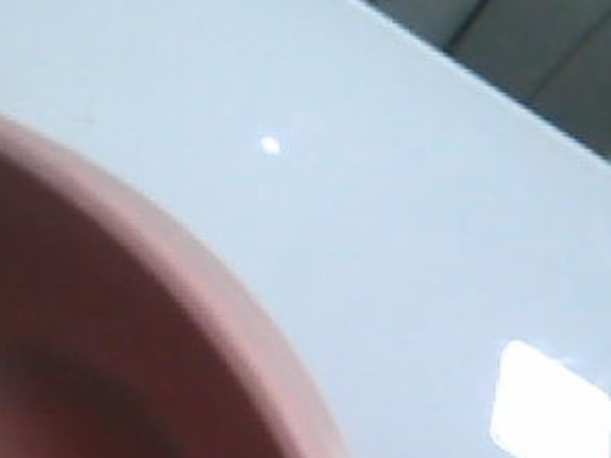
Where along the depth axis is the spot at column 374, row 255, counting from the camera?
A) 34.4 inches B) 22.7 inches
B) 22.7 inches
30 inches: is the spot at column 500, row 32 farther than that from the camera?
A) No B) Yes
B) Yes
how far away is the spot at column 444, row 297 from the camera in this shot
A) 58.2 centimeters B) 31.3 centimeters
A) 58.2 centimeters
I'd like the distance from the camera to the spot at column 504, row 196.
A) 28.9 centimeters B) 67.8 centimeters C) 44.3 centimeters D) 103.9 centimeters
B) 67.8 centimeters
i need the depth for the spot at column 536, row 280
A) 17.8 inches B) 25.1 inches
B) 25.1 inches
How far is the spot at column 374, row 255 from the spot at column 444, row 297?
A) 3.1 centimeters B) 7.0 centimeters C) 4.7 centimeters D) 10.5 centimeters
C) 4.7 centimeters
